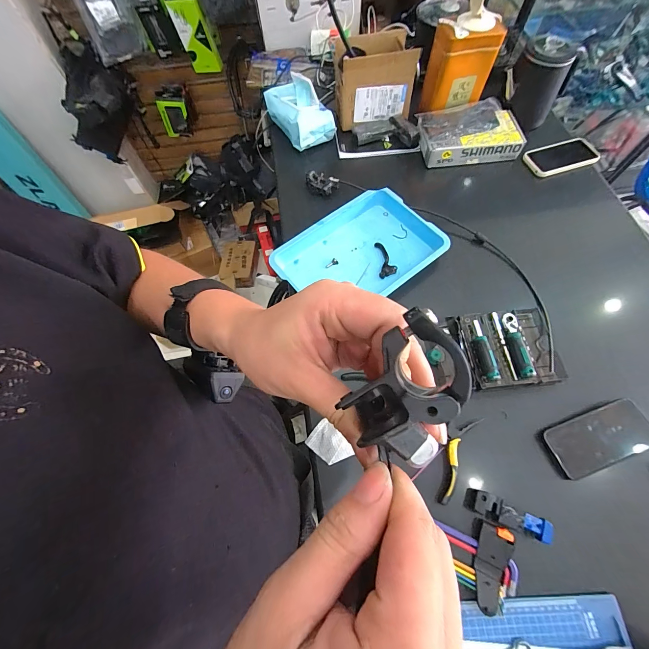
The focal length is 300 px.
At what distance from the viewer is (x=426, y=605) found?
92 mm

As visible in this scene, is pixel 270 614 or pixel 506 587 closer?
pixel 270 614

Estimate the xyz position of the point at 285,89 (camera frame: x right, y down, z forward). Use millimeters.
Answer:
(-104, -624, 793)

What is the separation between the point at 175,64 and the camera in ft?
3.74

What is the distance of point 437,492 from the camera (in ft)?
1.53

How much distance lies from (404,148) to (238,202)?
0.99 metres

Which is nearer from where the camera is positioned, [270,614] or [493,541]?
[270,614]

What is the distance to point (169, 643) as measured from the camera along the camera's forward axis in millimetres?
179

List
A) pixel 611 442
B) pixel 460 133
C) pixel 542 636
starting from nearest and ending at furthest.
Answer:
pixel 542 636
pixel 611 442
pixel 460 133

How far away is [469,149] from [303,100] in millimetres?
427

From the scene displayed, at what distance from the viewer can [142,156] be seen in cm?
142.1

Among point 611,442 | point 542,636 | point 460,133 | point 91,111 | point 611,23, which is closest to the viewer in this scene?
point 542,636

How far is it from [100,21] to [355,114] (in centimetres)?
85.8

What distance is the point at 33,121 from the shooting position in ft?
3.66

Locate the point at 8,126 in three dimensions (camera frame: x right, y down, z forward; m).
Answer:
(-1.172, -0.732, 1.103)

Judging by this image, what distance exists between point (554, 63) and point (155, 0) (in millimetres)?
1152

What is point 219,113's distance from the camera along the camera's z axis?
135.9 cm

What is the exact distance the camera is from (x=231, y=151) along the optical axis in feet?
4.69

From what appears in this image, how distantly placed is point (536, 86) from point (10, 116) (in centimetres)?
172.3

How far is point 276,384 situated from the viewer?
6.81 inches

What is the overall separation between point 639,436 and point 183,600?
62.6 centimetres

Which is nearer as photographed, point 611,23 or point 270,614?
point 270,614

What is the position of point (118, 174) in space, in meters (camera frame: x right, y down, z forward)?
(-0.916, -0.665, 1.324)
